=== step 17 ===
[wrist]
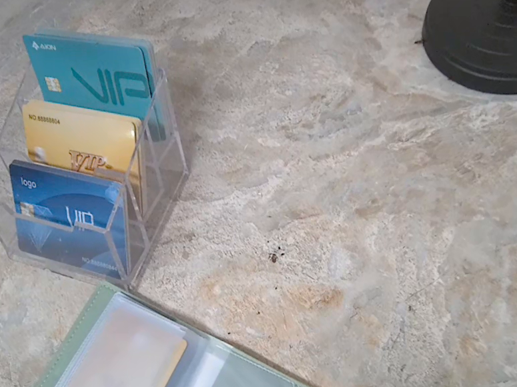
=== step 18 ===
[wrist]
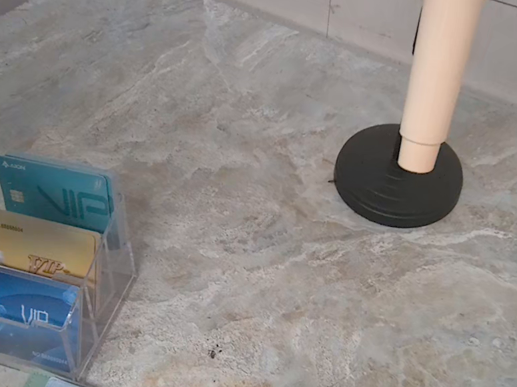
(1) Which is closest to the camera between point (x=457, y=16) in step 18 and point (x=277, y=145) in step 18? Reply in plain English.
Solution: Point (x=457, y=16) in step 18 sits closer.
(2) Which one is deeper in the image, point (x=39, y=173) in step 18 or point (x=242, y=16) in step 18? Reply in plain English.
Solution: Point (x=242, y=16) in step 18 sits farther back.
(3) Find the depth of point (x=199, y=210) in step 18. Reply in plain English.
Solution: Depth: 0.41 metres.
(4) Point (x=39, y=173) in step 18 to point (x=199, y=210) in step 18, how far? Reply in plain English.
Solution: About 0.13 metres apart.
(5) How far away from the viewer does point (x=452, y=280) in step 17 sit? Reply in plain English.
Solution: The camera is 0.25 metres from point (x=452, y=280) in step 17.
